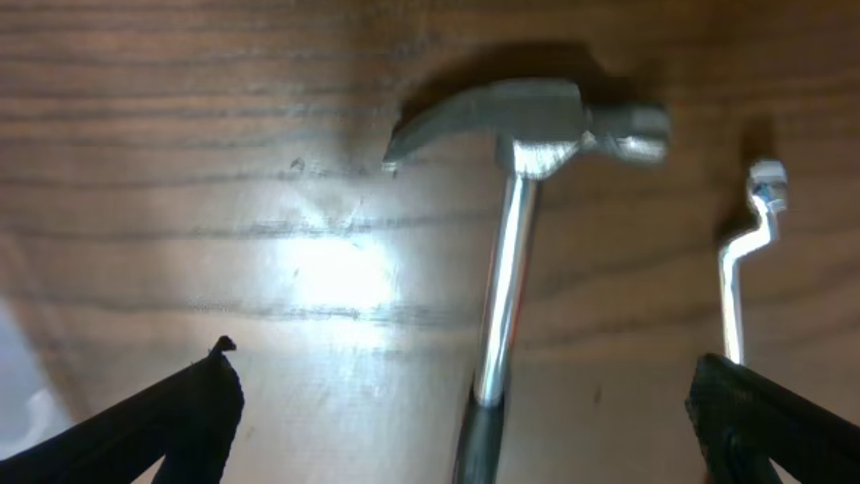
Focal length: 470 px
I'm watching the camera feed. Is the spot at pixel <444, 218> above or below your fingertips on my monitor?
Above
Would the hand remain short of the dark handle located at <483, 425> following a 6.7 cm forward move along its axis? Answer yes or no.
No
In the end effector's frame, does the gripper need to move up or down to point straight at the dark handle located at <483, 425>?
Down
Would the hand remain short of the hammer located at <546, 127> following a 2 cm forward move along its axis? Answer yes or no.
Yes
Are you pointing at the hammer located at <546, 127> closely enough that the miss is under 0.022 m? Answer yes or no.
No
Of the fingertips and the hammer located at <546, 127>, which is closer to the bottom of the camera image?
The fingertips
